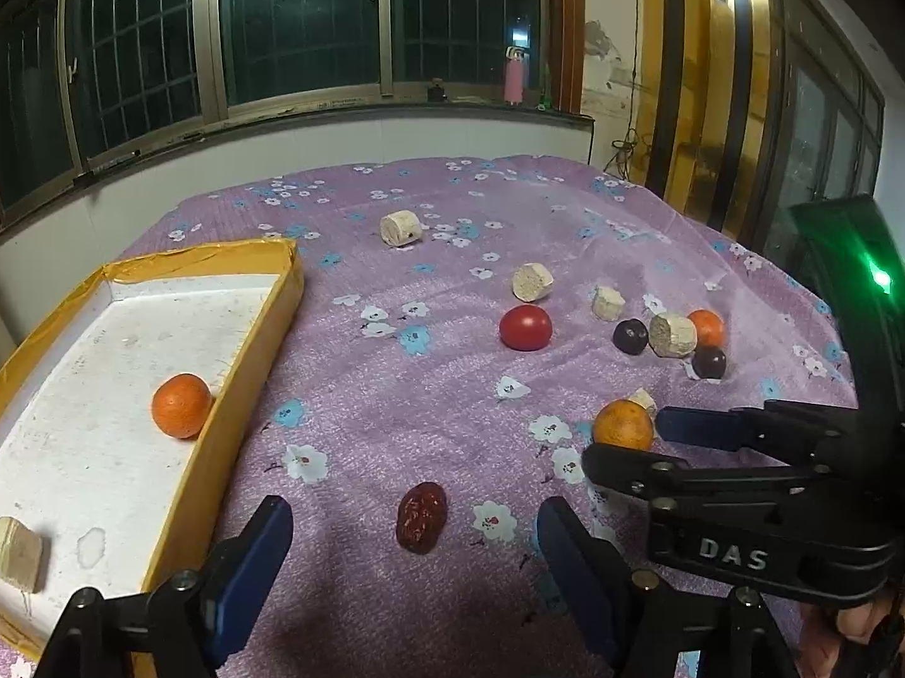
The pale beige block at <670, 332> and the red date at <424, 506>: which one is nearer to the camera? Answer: the red date
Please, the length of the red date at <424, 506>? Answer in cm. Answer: roughly 2.9 centimetres
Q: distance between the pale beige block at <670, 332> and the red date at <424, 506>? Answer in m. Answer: roughly 0.199 metres
